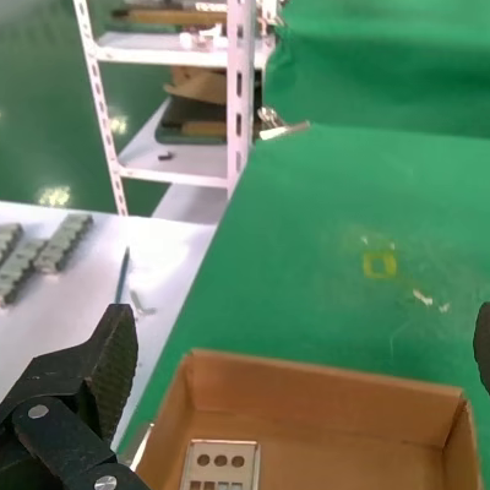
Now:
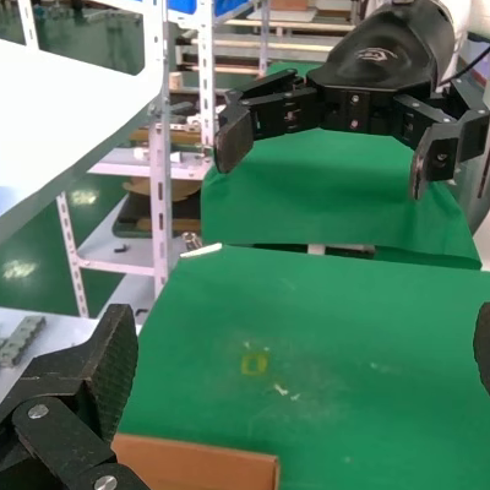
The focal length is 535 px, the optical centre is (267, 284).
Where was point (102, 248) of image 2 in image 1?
[144, 155]
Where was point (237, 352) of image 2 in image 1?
[353, 249]
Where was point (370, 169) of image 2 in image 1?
[473, 45]
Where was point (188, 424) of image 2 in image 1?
[303, 342]
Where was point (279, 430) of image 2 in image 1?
[433, 352]
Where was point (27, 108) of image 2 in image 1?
out of view
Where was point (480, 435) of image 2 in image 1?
out of view
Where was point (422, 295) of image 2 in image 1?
out of view
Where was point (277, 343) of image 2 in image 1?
[405, 239]
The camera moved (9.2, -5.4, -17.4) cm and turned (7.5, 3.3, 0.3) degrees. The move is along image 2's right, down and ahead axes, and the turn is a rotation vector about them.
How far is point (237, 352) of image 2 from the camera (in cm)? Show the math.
In image 1: (353, 249)
Lens distortion: small
Without the rotation = (353, 249) rotated by (-7.5, -3.3, -0.3) degrees = (322, 319)
Disparity in x = 322 − 237 = 85 px
Pixels from centre = 322 − 267 = 55 px
Depth = (focal length × move right − pixels from centre × move ahead) ÷ disparity = (535 × 9.2 − 55 × (-17.4)) ÷ 85 = (4922 − (-957)) ÷ 85 = 5879 ÷ 85 = 69.2 cm
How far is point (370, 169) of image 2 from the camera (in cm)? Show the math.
In image 1: (473, 45)
Lens distortion: small
Without the rotation = (473, 45) rotated by (-7.5, -3.3, -0.3) degrees = (429, 128)
Disparity in x = 429 − 370 = 59 px
Pixels from centre = 429 − 267 = 162 px
Depth = (focal length × move right − pixels from centre × move ahead) ÷ disparity = (535 × 9.2 − 162 × (-17.4)) ÷ 59 = (4922 − (-2818.8)) ÷ 59 = 7740.8 ÷ 59 = 131.2 cm
